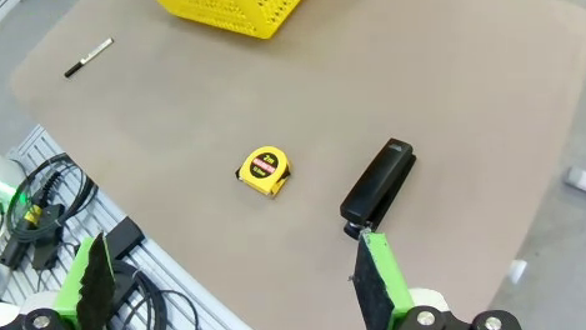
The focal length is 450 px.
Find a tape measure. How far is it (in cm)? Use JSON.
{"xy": [265, 170], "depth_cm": 56.7}
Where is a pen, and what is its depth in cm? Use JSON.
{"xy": [70, 73], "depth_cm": 98.2}
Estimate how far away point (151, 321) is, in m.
0.677
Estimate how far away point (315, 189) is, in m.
0.545
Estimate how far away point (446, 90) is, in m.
0.536
